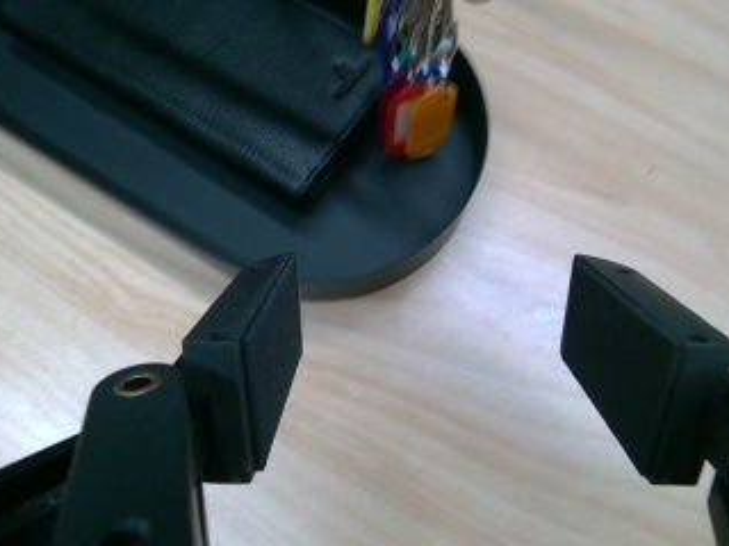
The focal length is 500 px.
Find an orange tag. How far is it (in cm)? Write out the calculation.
Pixel: (431, 108)
Edges: (422, 156), (438, 85)
Size in pixels = sqrt((438 - 422)**2 + (156 - 85)**2) = 73 px
True size ~ 3.4 cm
Distance from the camera = focal length * true size / size in pixels = 500 * 3.4 / 73 = 23.3 cm
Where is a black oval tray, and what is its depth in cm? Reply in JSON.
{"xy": [379, 224], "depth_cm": 23.2}
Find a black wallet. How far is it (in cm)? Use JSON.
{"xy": [251, 71], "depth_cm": 23.1}
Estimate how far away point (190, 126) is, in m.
0.224
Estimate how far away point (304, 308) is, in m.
0.220
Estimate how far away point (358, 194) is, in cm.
23.7
